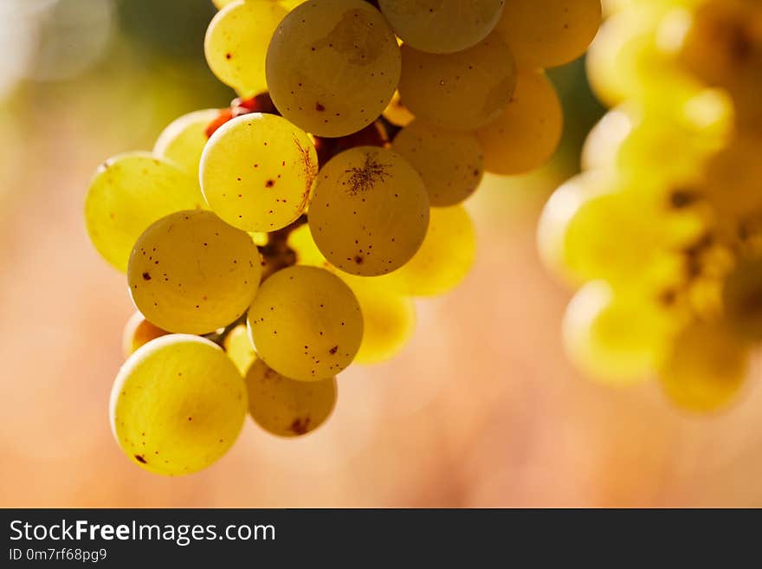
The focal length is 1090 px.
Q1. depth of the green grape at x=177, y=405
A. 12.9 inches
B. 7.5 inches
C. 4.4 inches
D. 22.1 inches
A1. C

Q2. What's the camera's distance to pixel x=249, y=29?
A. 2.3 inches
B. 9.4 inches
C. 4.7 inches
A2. C

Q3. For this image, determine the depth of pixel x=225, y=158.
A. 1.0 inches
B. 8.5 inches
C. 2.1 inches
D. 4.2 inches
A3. D

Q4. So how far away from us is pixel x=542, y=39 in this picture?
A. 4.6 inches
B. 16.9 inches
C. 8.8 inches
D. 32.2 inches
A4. A

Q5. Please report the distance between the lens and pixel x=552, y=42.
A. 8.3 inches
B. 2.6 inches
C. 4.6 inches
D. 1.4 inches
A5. C

